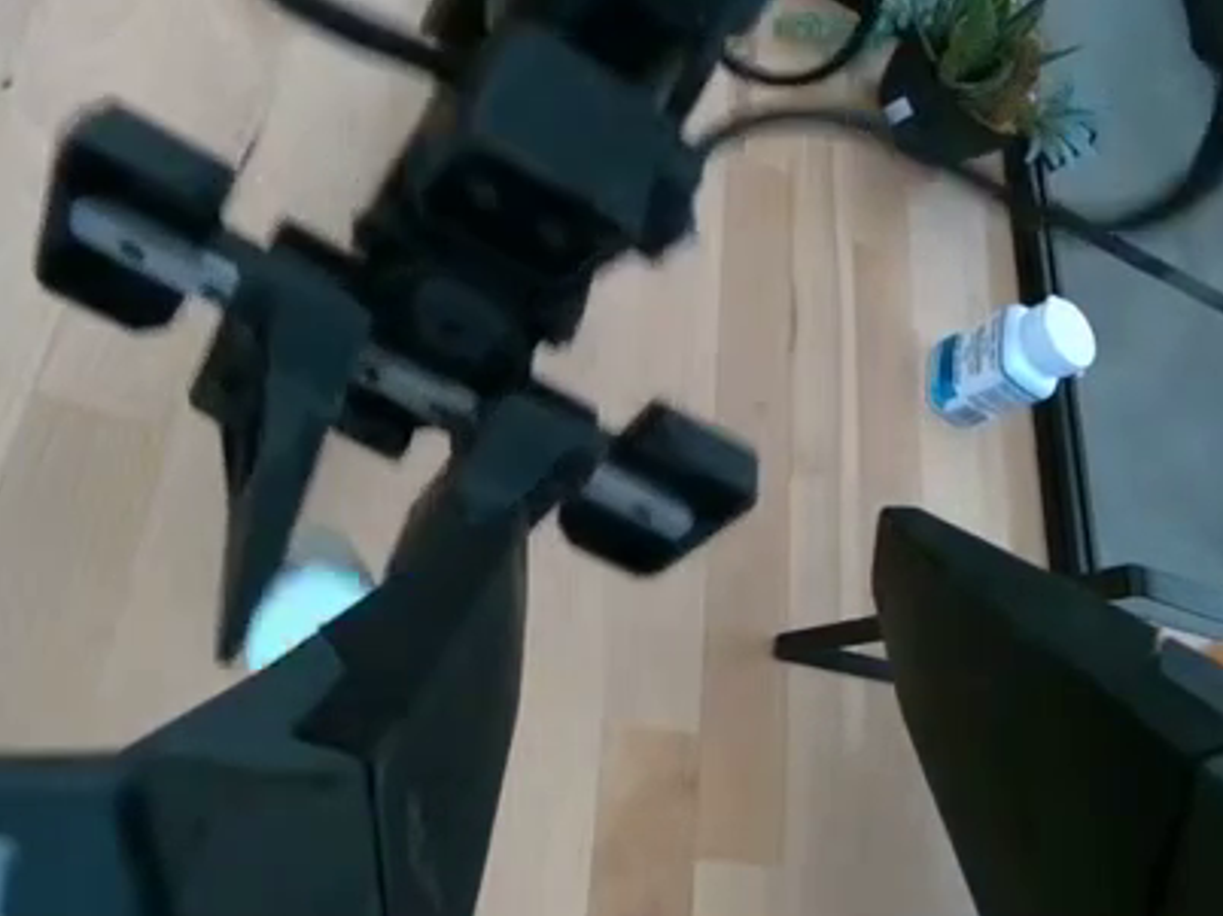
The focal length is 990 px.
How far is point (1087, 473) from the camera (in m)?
0.60
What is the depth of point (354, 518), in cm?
37.9
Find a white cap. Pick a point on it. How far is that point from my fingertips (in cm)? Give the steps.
Where the fingertips would meet: pixel (701, 554), depth ≈ 10.9 cm
White cap: pixel (1060, 339), depth ≈ 51.8 cm
Ahead = object depth − fingertip depth = 51.8 − 10.9 = 40.9 cm
Right of the fingertips ≈ 22.9 cm
Down from the fingertips ≈ -4.3 cm
Straight-line distance = √(ahead² + right² + down²) = √(40.9² + 22.9² + (-4.3)²) = 47.1 cm
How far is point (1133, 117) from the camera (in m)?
2.82
